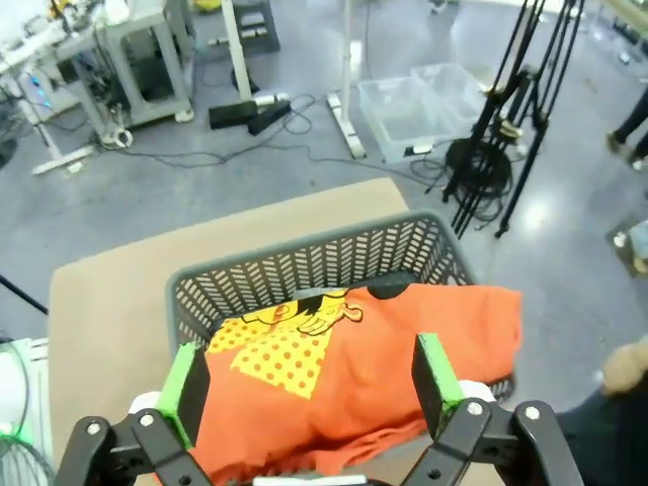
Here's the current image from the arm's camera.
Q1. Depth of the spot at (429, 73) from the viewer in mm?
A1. Approx. 1986 millimetres

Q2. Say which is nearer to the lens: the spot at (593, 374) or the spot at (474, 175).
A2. The spot at (593, 374)

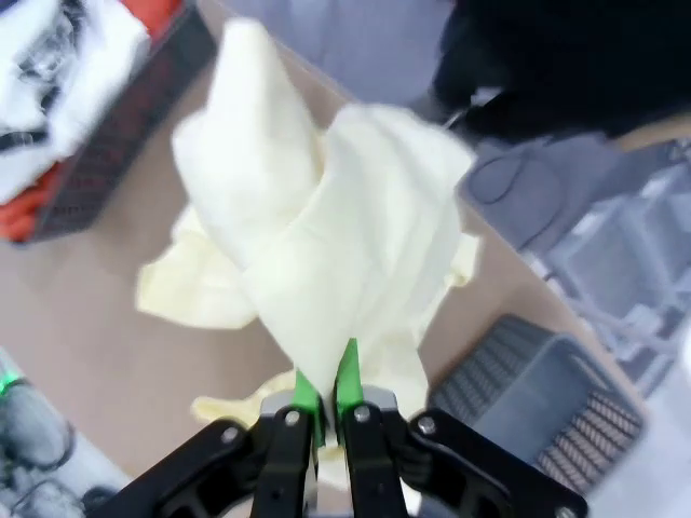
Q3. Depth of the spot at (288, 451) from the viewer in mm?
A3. Approx. 91 millimetres

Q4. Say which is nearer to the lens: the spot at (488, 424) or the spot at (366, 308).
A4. The spot at (366, 308)

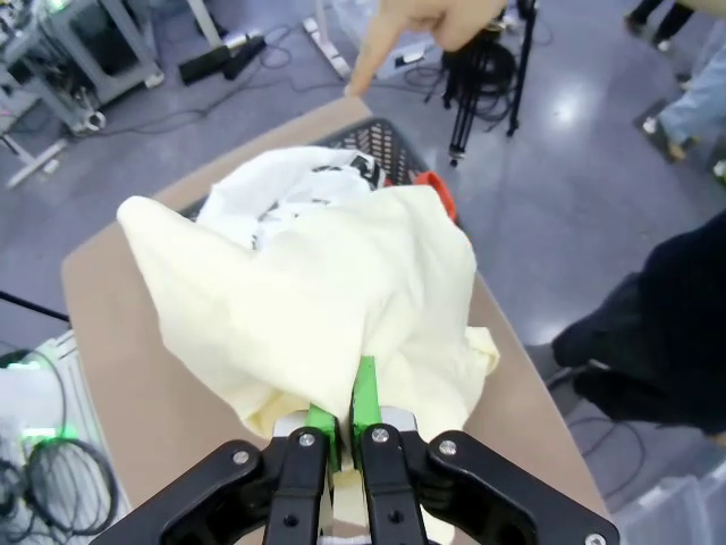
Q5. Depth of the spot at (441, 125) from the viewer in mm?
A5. Approx. 1620 millimetres

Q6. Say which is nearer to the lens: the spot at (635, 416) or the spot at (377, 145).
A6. The spot at (377, 145)

